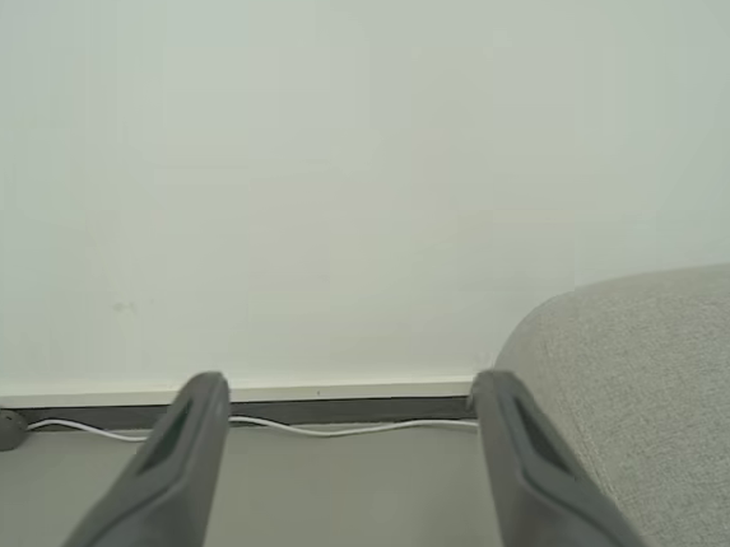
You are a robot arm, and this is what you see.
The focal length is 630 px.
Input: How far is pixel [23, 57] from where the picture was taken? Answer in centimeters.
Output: approximately 67.1 centimeters
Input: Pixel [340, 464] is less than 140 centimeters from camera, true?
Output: yes
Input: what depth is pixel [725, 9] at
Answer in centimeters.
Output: approximately 61.1 centimeters
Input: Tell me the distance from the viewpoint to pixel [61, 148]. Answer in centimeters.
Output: approximately 71.3 centimeters
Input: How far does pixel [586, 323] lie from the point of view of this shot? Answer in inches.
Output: approximately 16.8 inches
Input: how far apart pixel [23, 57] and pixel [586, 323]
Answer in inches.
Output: approximately 24.6 inches
